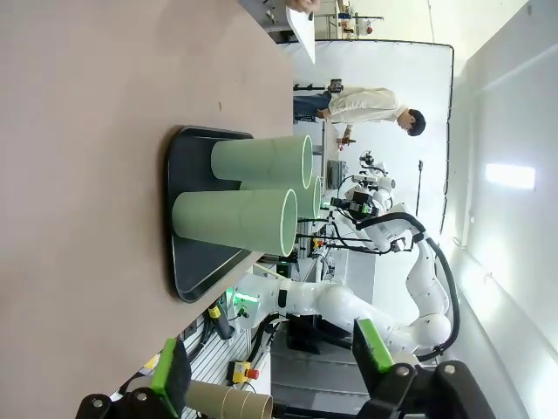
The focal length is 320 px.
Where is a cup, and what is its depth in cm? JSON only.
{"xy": [250, 220], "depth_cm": 35.9}
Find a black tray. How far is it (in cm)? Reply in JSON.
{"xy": [198, 264], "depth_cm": 49.2}
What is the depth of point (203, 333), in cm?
82.3
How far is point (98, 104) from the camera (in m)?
0.253
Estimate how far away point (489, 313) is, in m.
2.973
